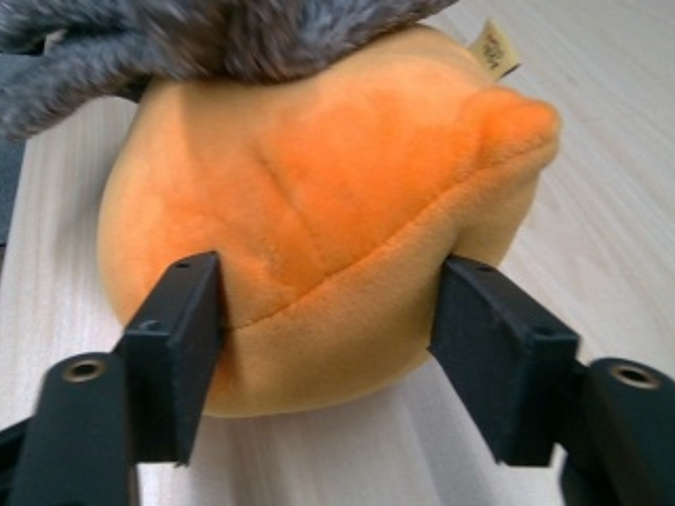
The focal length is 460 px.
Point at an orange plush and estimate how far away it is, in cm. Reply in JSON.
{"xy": [353, 173], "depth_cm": 8.9}
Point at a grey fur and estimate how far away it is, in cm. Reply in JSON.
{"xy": [258, 41], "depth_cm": 10.5}
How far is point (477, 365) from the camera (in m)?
0.081
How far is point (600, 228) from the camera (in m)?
0.226
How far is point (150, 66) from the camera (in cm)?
11.8
